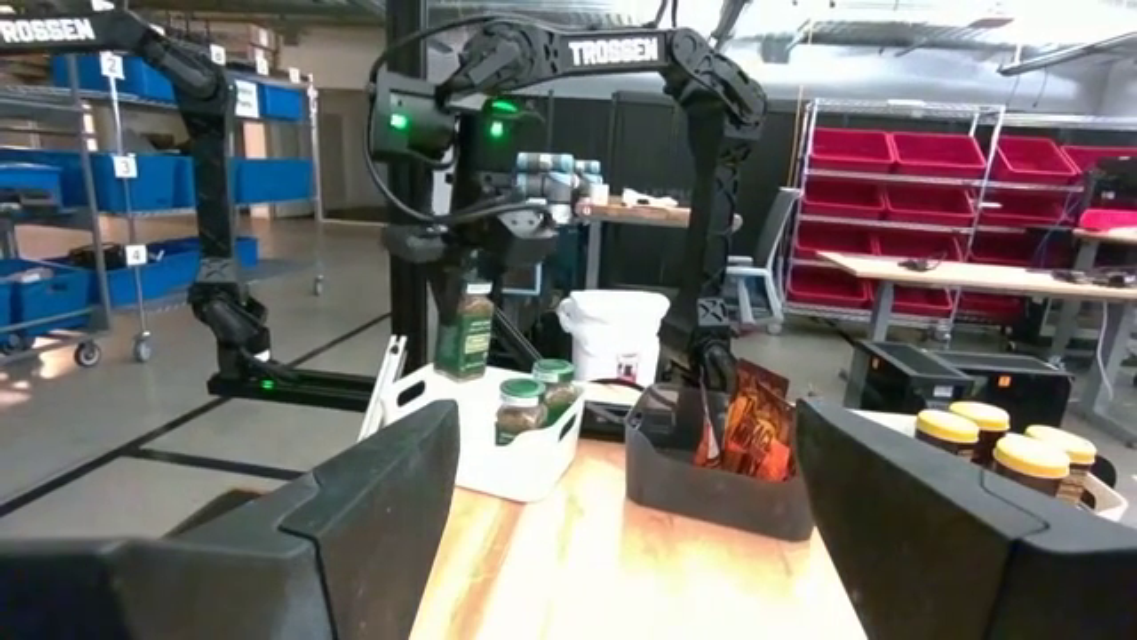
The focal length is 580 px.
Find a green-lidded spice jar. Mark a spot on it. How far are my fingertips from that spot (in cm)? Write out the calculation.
Where the fingertips would meet: pixel (627, 421), depth ≈ 10.9 cm
Green-lidded spice jar: pixel (523, 392), depth ≈ 56.2 cm
Forward = object depth - fingertip depth = 56.2 - 10.9 = 45.3 cm
Right of the fingertips ≈ -5.7 cm
Down from the fingertips ≈ 4.9 cm
Total distance = √(forward² + right² + down²) = √(45.3² + (-5.7)² + 4.9²) = 45.9 cm
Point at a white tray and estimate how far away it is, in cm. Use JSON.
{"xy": [516, 472], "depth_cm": 56.1}
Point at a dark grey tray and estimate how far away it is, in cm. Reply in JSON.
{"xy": [716, 496], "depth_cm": 53.6}
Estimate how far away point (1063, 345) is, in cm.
354.0
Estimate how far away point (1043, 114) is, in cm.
435.7
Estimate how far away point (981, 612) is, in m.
0.06
